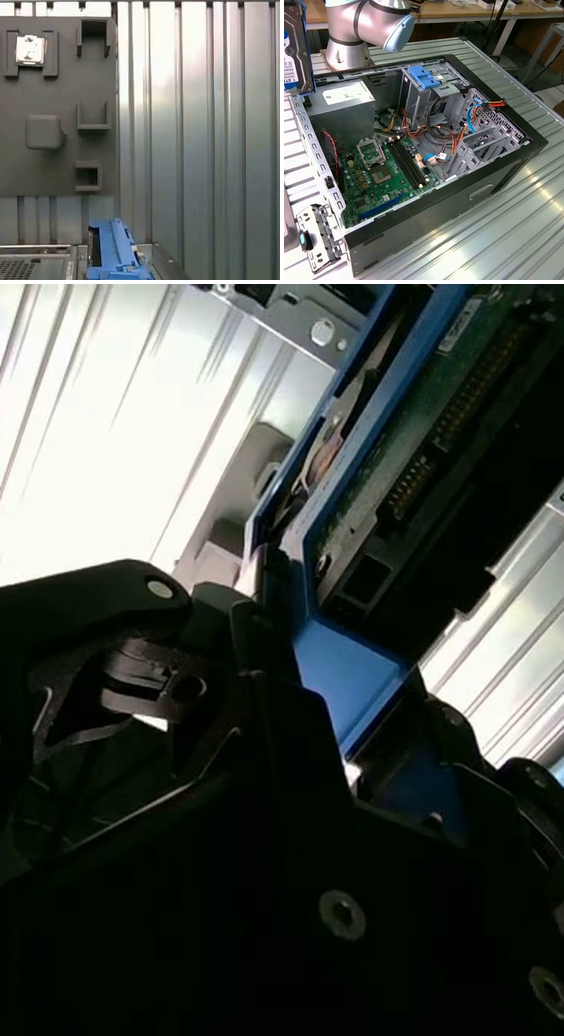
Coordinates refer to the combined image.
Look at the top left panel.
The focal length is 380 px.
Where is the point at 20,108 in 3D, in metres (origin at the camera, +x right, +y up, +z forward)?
(-0.144, 0.038, 0.439)

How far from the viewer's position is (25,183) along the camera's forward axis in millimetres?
438

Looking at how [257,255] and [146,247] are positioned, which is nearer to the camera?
[146,247]

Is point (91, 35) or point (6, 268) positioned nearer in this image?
point (6, 268)

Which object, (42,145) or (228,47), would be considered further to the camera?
(228,47)

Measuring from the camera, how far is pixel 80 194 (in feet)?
1.477

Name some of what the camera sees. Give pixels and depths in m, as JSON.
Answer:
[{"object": "disk", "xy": [112, 256], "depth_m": 0.169}, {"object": "grey fixture plate", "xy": [32, 105], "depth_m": 0.441}]

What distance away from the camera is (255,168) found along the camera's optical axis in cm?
48.5

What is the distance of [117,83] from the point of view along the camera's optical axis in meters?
0.465

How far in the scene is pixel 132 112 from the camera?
46.7cm

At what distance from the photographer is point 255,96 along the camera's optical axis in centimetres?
48.9

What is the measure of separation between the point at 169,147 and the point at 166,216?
0.277ft

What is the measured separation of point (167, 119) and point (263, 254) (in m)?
0.207

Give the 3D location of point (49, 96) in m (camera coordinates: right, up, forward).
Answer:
(-0.109, 0.052, 0.444)

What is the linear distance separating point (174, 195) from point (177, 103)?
0.114 m

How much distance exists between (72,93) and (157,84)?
0.346 feet

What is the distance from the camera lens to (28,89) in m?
0.441

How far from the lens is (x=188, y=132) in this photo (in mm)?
475
